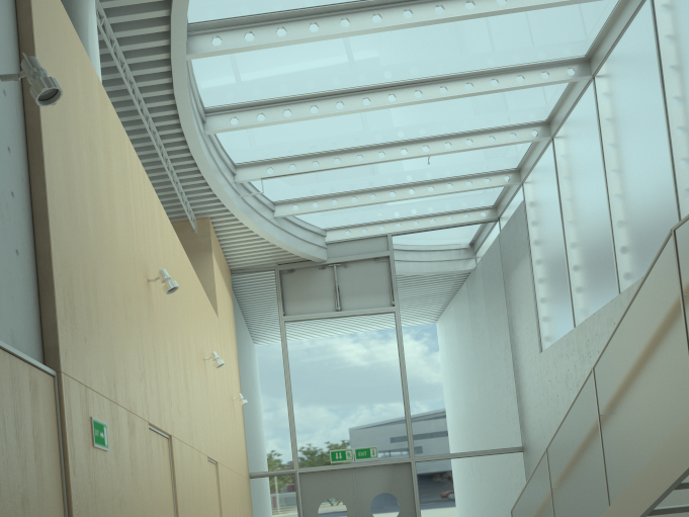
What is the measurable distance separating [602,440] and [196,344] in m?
4.56

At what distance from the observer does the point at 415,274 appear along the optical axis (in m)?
15.2

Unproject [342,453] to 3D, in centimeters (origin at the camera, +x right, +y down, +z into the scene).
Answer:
(-4, 325, 1421)

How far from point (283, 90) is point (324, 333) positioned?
5.61 metres

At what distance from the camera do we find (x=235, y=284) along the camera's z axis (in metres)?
15.1

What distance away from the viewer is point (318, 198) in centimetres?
1374

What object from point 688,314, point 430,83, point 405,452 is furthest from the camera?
point 405,452

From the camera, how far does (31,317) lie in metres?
3.80

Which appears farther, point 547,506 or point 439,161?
point 439,161

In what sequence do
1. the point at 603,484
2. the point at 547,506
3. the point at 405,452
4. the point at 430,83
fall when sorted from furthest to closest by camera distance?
the point at 405,452
the point at 430,83
the point at 547,506
the point at 603,484

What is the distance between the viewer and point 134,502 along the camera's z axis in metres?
4.93

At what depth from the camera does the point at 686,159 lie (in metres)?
8.21

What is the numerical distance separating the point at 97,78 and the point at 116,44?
2169mm

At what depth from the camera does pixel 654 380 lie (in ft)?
16.7

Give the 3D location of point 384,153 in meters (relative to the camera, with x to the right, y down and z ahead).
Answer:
(0.55, -1.34, 12.15)

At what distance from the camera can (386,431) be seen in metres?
14.4

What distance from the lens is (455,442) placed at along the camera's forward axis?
1438cm

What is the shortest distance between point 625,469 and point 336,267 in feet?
32.8

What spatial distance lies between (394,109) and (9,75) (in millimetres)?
7734

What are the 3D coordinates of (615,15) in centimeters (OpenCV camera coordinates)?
(285, -246, 981)

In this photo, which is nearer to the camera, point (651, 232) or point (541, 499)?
point (541, 499)

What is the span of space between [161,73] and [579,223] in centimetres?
555

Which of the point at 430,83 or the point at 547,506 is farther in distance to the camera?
the point at 430,83
